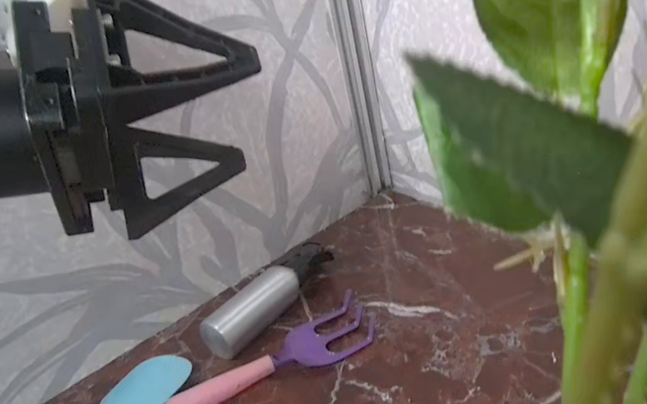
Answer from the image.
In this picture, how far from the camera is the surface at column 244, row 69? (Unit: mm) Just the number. 299
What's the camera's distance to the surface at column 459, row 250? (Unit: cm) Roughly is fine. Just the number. 68
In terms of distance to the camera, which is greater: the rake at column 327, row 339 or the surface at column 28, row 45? rake at column 327, row 339
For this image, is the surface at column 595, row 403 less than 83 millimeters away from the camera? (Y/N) Y
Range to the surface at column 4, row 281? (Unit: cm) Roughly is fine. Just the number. 67
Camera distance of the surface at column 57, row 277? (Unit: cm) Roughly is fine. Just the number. 70
